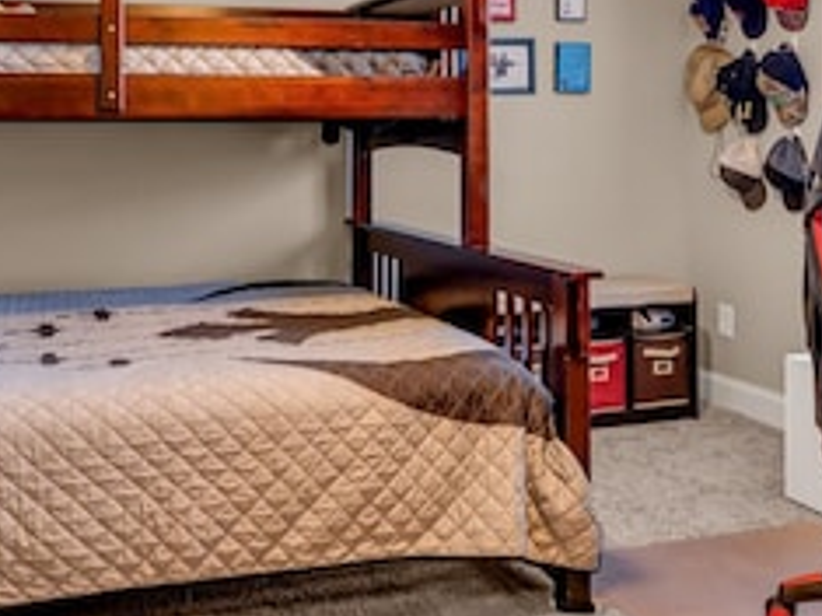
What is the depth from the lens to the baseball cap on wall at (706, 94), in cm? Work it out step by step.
Opposite edges: (710, 42), (709, 135)
Real size parallel to the image plane ≈ 37.2 cm
Size in pixels = √((710 − 709)² + (135 − 42)²) = 93 px
Focal length ≈ 1110 px
Depth = focal length × real size / size in pixels = 1110 × 37.2 / 93 = 444.0 cm
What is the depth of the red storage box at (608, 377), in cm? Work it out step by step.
Opposite edges: (606, 338), (608, 416)
Real size parallel to the image plane ≈ 29.6 cm
Size in pixels = √((608 − 606)² + (416 − 338)²) = 78 px
Depth = focal length × real size / size in pixels = 1110 × 29.6 / 78 = 421.2 cm
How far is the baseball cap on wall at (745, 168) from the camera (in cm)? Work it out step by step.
Opposite edges: (737, 135), (747, 210)
Real size parallel to the image plane ≈ 29.4 cm
Size in pixels = √((747 − 737)² + (210 − 135)²) = 76 px
Depth = focal length × real size / size in pixels = 1110 × 29.4 / 76 = 429.4 cm
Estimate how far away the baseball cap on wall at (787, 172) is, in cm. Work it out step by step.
Opposite edges: (786, 132), (795, 212)
Real size parallel to the image plane ≈ 29.3 cm
Size in pixels = √((795 − 786)² + (212 − 132)²) = 81 px
Depth = focal length × real size / size in pixels = 1110 × 29.3 / 81 = 401.5 cm
